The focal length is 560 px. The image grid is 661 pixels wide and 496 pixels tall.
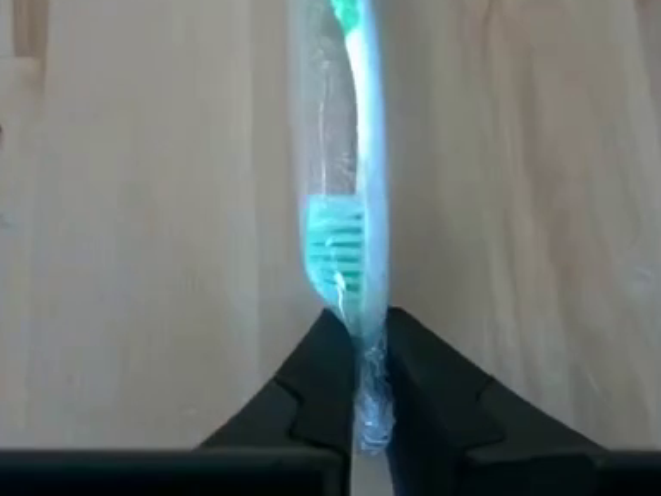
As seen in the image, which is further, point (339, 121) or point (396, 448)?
point (339, 121)

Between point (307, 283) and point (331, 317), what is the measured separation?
1.2 centimetres

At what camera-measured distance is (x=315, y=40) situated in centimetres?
11.1

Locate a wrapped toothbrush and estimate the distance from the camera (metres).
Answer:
(341, 140), 0.109 metres

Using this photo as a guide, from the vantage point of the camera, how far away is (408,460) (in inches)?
3.17

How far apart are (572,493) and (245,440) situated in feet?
0.114

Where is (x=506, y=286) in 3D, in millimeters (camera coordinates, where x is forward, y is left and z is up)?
(108, -34, -7)

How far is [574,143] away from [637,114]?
0.016m

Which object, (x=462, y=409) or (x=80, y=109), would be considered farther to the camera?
(x=80, y=109)

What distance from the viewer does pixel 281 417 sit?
0.217 feet

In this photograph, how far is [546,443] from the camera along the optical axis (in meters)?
0.061

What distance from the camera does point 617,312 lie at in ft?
0.360

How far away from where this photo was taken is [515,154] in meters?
0.113

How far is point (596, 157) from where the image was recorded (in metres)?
0.114

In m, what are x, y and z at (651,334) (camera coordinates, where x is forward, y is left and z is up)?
(0.110, -0.062, -0.017)

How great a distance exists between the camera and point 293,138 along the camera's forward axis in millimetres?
109
